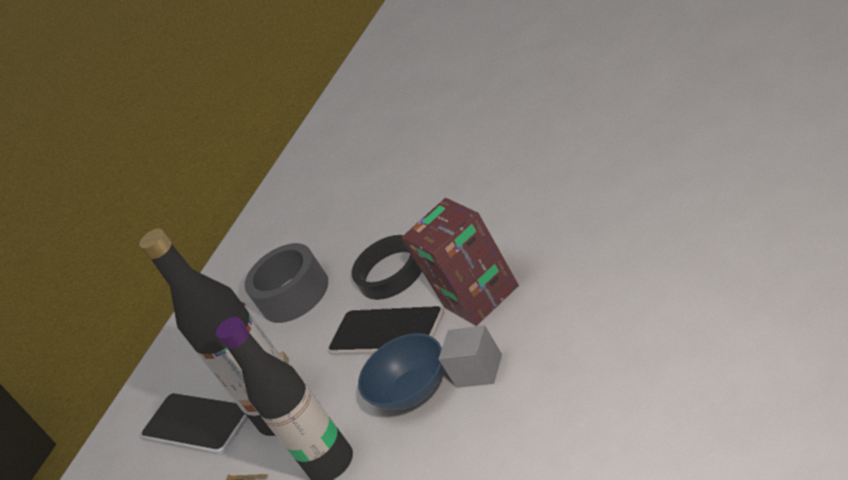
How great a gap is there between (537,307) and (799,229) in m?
0.31

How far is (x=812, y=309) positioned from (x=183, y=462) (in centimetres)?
77.6

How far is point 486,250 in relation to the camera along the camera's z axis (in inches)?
62.65

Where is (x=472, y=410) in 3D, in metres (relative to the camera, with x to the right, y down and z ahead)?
(0.054, 0.191, 1.517)

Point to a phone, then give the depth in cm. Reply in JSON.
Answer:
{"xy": [195, 423], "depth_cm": 170.6}

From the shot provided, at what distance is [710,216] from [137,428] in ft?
2.56

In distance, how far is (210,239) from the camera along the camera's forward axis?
11.072 ft

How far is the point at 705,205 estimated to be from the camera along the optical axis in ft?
5.24

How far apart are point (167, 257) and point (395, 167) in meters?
0.53

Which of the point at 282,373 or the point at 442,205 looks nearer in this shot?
the point at 282,373

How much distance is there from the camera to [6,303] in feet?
11.78

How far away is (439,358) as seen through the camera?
1.52m

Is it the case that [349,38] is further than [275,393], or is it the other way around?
[349,38]

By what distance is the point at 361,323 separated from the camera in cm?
170.6

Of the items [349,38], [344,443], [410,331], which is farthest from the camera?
[349,38]

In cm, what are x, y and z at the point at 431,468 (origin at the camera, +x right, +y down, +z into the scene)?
(0.8, 24.9, 147.9)

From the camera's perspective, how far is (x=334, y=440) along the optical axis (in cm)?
151.8

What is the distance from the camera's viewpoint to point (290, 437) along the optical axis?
148.9 centimetres
